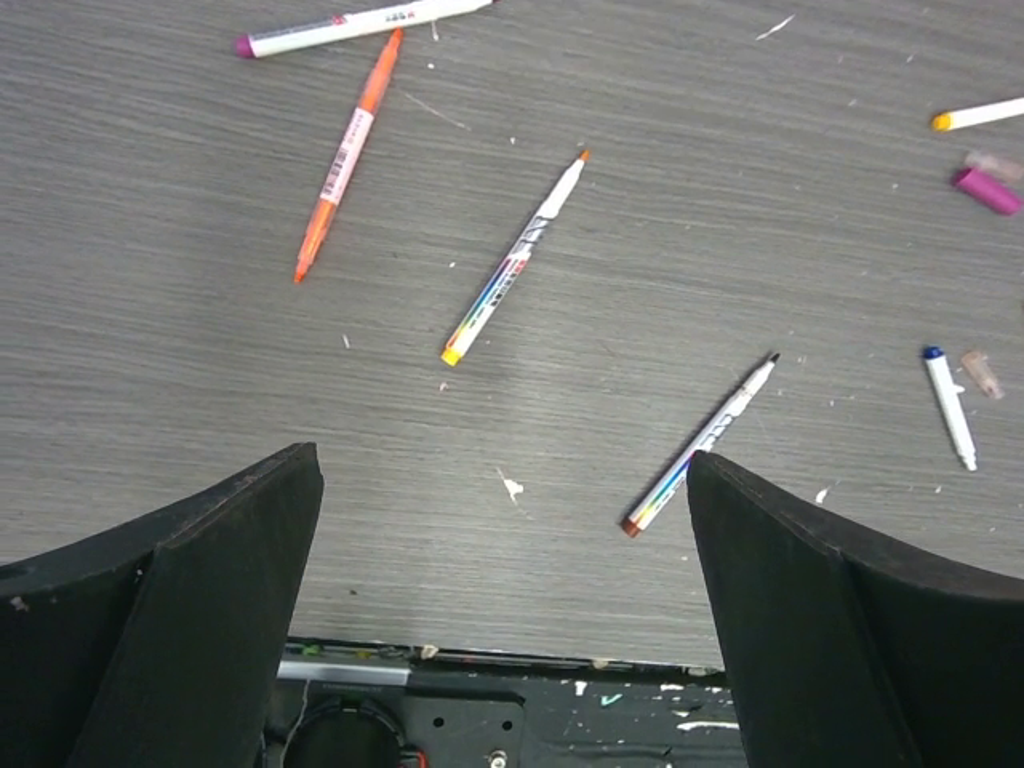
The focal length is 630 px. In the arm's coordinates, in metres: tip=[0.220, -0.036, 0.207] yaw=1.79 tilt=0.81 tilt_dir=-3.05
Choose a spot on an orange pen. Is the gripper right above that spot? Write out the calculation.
Orange pen: pixel (357, 132)
Spot straight below the gripper: (457, 387)
Error right in the image ~ -0.052 m
Error up in the image ~ 0.129 m
Image right, in the arm's axes = (cos(yaw), sin(yaw)) = (cos(1.79), sin(1.79)) = (-0.217, 0.976)
Image up, in the arm's axes = (-sin(yaw), cos(yaw)) = (-0.976, -0.217)
Move = error right * image right + error up * image up = -0.052 * (-0.217, 0.976) + 0.129 * (-0.976, -0.217) = (-0.115, -0.079) m
New position = tip + move = (0.220, -0.036) + (-0.115, -0.079) = (0.105, -0.115) m
Length of the move = sqrt((-0.115)**2 + (-0.079)**2) = 0.140 m
Lined up (within 0.02 m)? 0.140 >= 0.02, so no
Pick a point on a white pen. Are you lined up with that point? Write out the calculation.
White pen: pixel (948, 392)
Spot straight below the gripper: (457, 387)
Error right in the image ~ 0.294 m
Error up in the image ~ -0.003 m
Image right, in the arm's axes = (cos(yaw), sin(yaw)) = (cos(1.79), sin(1.79)) = (-0.217, 0.976)
Image up, in the arm's axes = (-sin(yaw), cos(yaw)) = (-0.976, -0.217)
Move = error right * image right + error up * image up = 0.294 * (-0.217, 0.976) + (-0.003) * (-0.976, -0.217) = (-0.061, 0.288) m
New position = tip + move = (0.220, -0.036) + (-0.061, 0.288) = (0.159, 0.252) m
Length of the move = sqrt((-0.061)**2 + 0.288**2) = 0.294 m
Lined up (within 0.02 m)? 0.294 >= 0.02, so no
